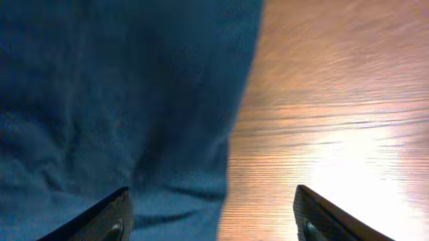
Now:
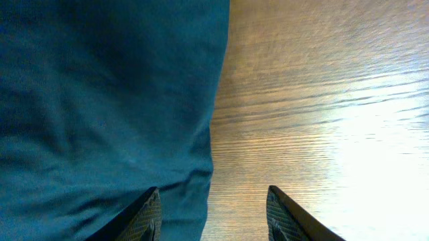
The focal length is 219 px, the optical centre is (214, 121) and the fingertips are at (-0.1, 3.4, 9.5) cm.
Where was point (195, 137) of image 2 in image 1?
[214, 148]
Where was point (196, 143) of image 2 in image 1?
[213, 156]
